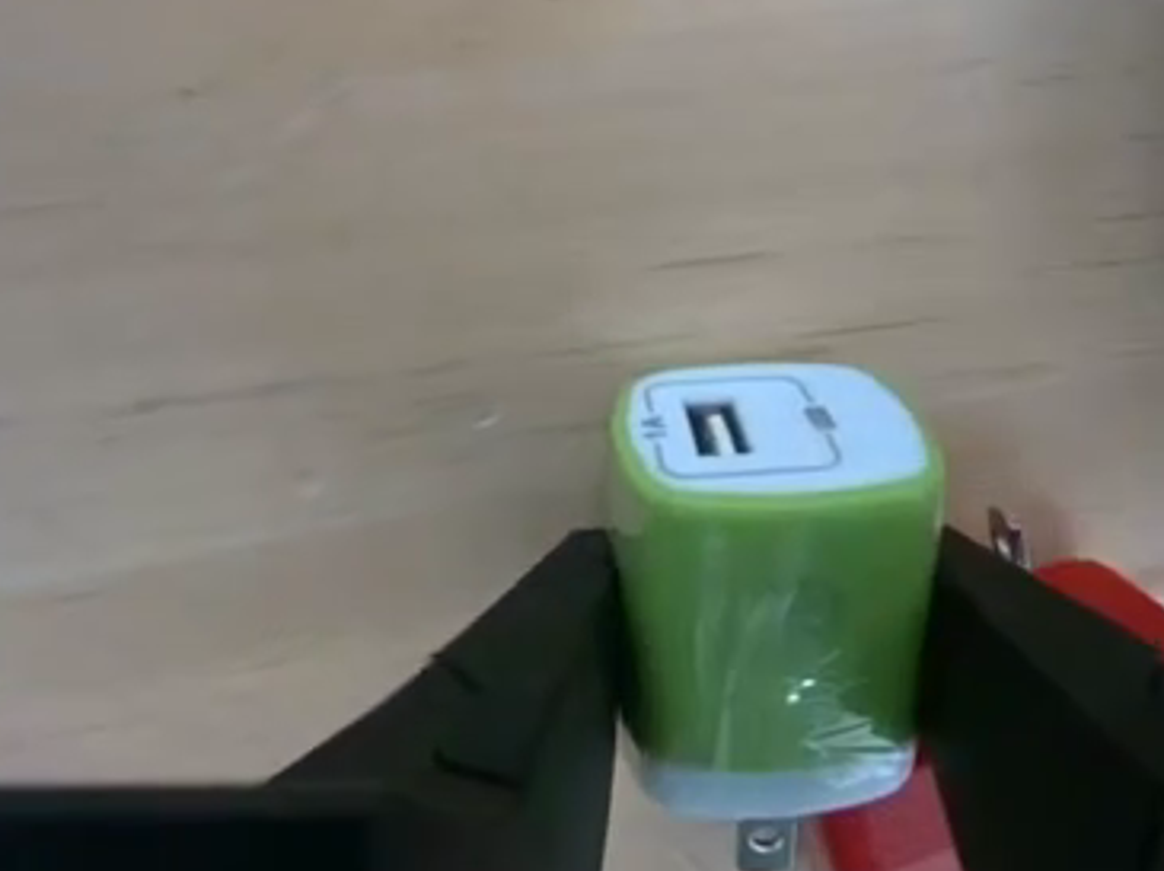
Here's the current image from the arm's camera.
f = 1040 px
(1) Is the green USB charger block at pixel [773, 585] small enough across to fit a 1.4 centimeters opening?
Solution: no
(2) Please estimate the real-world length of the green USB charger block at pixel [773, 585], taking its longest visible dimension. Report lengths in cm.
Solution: ~4.1 centimeters
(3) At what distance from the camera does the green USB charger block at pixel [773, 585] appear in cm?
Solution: ~8.3 centimeters
